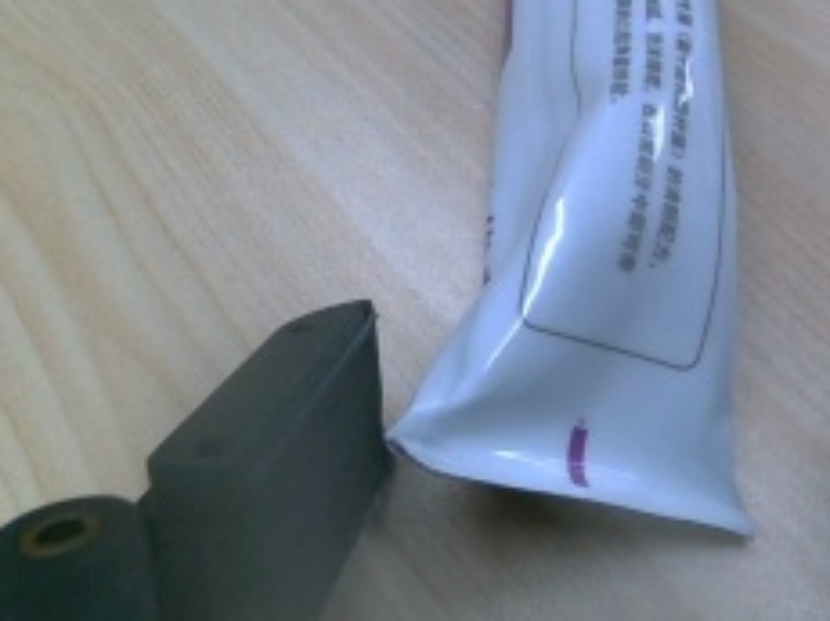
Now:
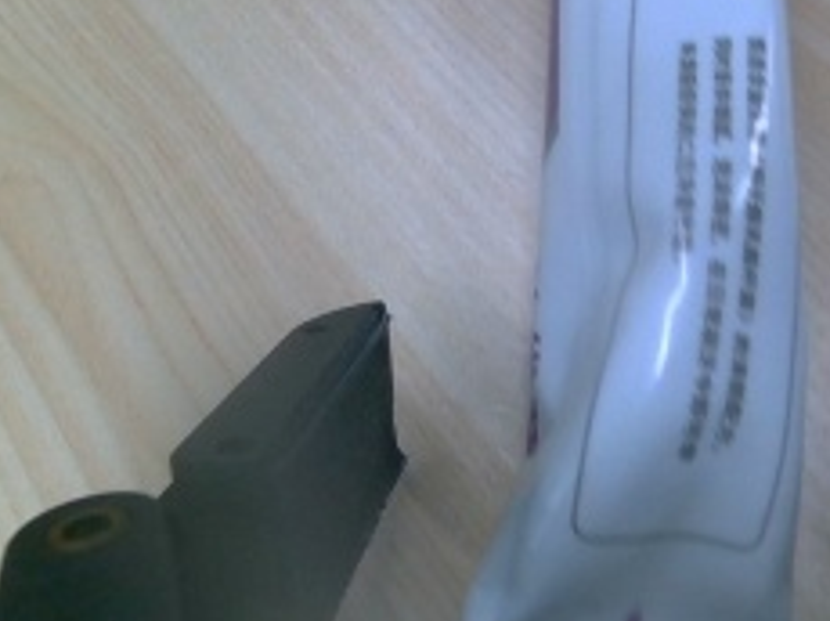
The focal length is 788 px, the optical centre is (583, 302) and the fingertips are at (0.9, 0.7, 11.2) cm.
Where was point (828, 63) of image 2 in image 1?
[752, 23]
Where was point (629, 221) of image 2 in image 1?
[573, 89]
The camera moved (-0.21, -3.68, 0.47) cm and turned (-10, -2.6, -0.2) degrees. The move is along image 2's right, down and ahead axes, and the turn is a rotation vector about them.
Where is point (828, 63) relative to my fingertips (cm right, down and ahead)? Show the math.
In image 1: (752, 23)
Lens distortion: small
With the camera's turn undone = (752, 23) rotated by (10, 2.6, 0.2) degrees = (807, -147)
Shift in y = -147 − 63 = -210 px
Pixels from centre = -147 − 302 = -449 px
Depth = (focal length × move down − pixels from centre × move ahead) ÷ shift = (788 × (-3.68) − (-449) × 0.47) ÷ (-210) = (-2899.84 − (-211.03)) ÷ (-210) = -2688.81 ÷ (-210) = 12.8 cm
Right of the camera = (x − centre x) × depth ÷ focal length = (828 − 583) × 12.8 ÷ 788 = 4.0 cm
Down from the camera = (y − centre y) × depth ÷ focal length = (63 − 302) × 12.8 ÷ 788 = -3.9 cm
From the fingertips = (right, down, depth) − fingertips = (4.0, -3.9, 12.8) − (0.9, 0.7, 11.2) = (3.1, -4.6, 1.6) cm
Would the fingertips close on that exact spot? no
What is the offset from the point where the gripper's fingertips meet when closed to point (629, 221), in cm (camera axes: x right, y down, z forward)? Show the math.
In image 1: (573, 89)
Lens distortion: small
With the camera's turn undone = (573, 89) rotated by (10, 2.6, 0.2) degrees = (610, -68)
Shift in y = -68 − 221 = -289 px
Pixels from centre = -68 − 302 = -370 px
Depth = (focal length × move down − pixels from centre × move ahead) ÷ shift = (788 × (-3.68) − (-370) × 0.47) ÷ (-289) = (-2899.84 − (-173.9)) ÷ (-289) = -2725.94 ÷ (-289) = 9.4 cm
Right of the camera = (x − centre x) × depth ÷ focal length = (629 − 583) × 9.4 ÷ 788 = 0.5 cm
Down from the camera = (y − centre y) × depth ÷ focal length = (221 − 302) × 9.4 ÷ 788 = -1.0 cm
From the fingertips = (right, down, depth) − fingertips = (0.5, -1.0, 9.4) − (0.9, 0.7, 11.2) = (-0.4, -1.7, -1.8) cm
Would the fingertips close on that exact spot? no
